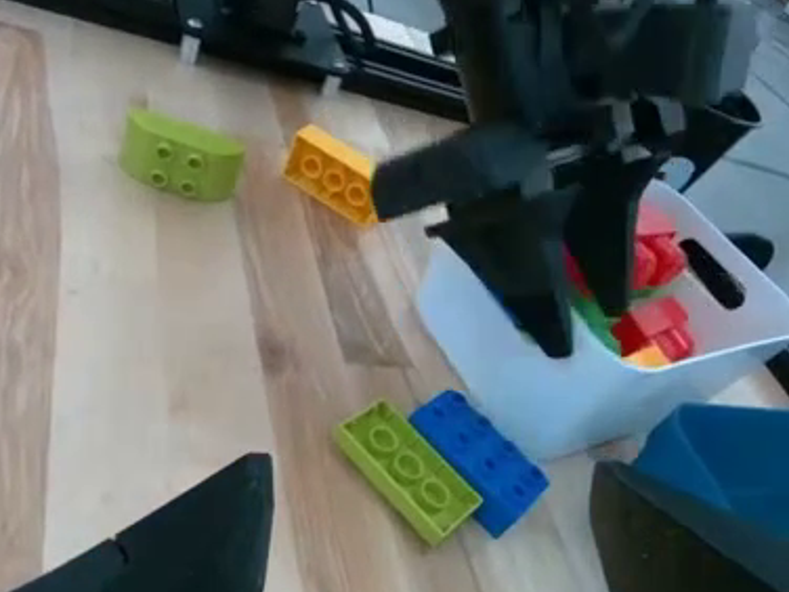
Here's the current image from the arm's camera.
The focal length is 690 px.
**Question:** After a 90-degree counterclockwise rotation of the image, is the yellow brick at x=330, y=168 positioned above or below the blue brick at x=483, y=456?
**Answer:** below

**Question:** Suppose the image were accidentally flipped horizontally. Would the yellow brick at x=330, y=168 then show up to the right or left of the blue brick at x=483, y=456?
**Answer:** right

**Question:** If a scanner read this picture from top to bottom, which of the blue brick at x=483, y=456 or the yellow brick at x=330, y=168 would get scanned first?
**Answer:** the yellow brick

